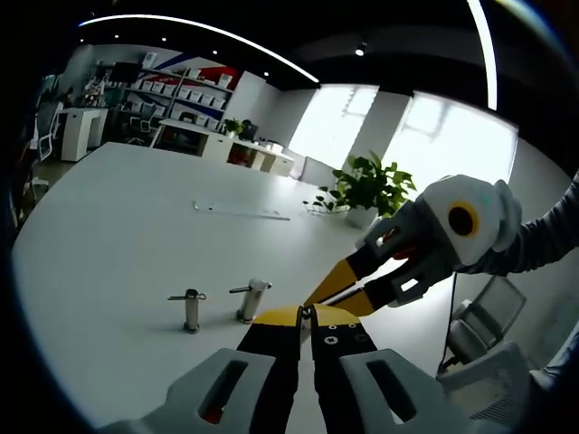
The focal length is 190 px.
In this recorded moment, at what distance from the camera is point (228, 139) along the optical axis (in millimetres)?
2501

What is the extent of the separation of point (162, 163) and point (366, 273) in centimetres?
76.9

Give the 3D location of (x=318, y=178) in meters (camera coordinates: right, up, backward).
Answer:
(0.166, 0.410, -1.806)

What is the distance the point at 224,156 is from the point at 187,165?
2.175 meters

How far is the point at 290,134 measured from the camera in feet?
14.102

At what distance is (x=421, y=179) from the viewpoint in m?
2.194

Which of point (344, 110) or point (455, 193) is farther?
point (344, 110)

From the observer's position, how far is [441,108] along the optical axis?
6.307 feet

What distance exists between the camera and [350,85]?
3145 millimetres

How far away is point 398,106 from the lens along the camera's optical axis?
7.636 ft

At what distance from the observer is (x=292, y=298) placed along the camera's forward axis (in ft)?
0.963

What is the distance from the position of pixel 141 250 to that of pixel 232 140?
2751mm

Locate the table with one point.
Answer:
(109, 227)

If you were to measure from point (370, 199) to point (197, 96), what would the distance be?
192.63 inches

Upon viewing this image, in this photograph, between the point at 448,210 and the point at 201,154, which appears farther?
the point at 201,154

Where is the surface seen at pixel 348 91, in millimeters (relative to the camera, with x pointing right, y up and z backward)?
(962, 2644, -3182)

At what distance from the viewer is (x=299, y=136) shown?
406.3 cm

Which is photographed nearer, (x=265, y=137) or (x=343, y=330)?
(x=343, y=330)
